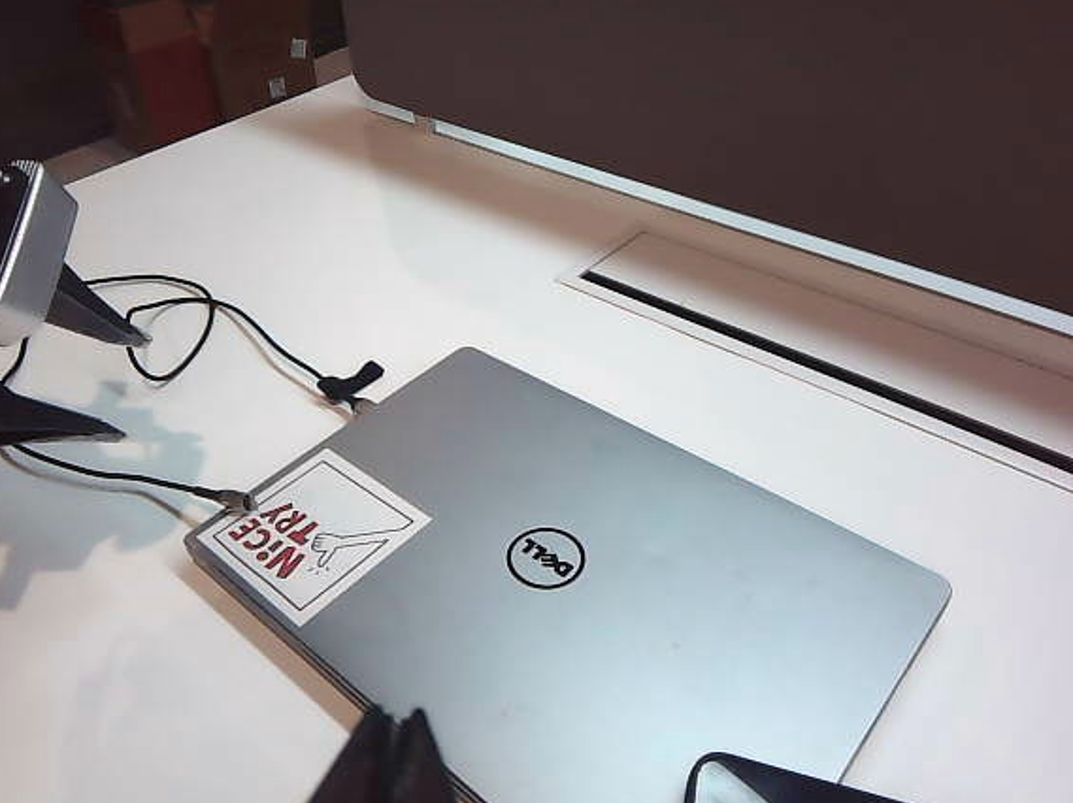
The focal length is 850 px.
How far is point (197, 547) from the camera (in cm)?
45.7
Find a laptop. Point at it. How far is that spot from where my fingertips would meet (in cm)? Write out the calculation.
Where the fingertips would meet: at (400, 745), depth ≈ 9.6 cm
Laptop: at (602, 611), depth ≈ 41.2 cm
Forward = object depth - fingertip depth = 41.2 - 9.6 = 31.6 cm
Right of the fingertips ≈ 6.8 cm
Down from the fingertips ≈ 5.9 cm
Total distance = sqrt(forward^2 + right^2 + down^2) = sqrt(31.6^2 + 6.8^2 + 5.9^2) = 32.9 cm
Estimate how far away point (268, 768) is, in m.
0.381
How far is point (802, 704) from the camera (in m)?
0.370
